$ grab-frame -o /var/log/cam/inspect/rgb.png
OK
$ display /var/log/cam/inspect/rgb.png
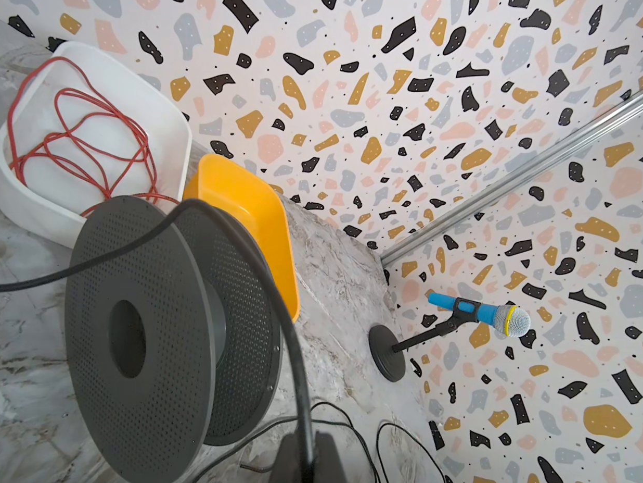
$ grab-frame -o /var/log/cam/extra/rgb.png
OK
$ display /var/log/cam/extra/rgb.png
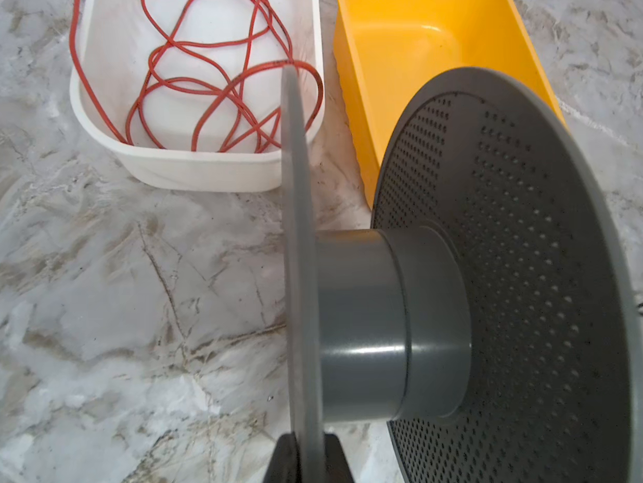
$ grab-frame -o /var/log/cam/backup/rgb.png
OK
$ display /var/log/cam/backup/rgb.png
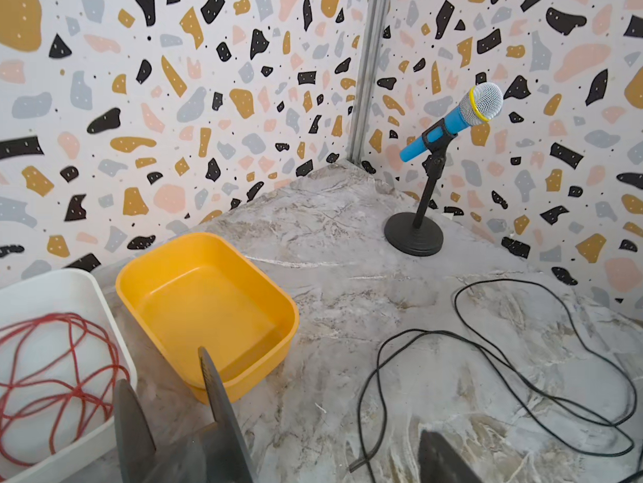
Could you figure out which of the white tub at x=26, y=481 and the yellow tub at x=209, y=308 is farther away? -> The yellow tub
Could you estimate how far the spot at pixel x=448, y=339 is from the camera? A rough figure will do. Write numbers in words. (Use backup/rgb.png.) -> Five hundred twenty-seven millimetres
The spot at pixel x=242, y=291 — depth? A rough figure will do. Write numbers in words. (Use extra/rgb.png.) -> Two hundred fifty-nine millimetres
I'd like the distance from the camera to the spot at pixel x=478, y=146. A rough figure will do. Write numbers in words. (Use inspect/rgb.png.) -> Seven hundred seventy-six millimetres
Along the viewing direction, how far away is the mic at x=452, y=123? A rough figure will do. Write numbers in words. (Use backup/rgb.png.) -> Five hundred fifty-two millimetres
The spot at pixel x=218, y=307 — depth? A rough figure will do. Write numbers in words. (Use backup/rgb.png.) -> Five hundred twenty-two millimetres
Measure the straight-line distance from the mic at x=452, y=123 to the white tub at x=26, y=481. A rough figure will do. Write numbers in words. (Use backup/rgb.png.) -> Six hundred forty-five millimetres
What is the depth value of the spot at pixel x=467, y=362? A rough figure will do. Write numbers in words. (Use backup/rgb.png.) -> Five hundred two millimetres
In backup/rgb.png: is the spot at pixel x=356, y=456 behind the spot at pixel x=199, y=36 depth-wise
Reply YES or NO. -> NO
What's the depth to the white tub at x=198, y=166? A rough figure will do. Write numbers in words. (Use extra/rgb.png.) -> Two hundred thirty-two millimetres
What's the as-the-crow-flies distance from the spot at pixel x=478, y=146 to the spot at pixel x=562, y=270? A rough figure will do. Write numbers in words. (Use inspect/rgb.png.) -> Three hundred five millimetres
